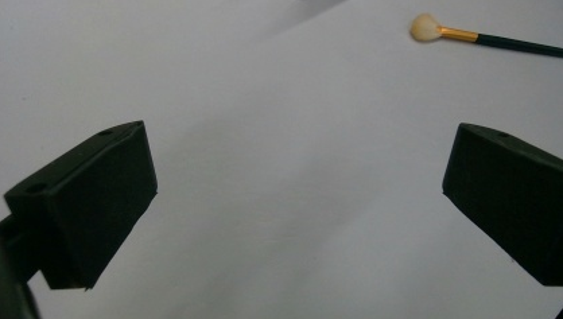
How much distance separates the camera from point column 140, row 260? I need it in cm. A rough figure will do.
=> 16 cm
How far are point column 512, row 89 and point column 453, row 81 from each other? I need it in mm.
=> 47 mm
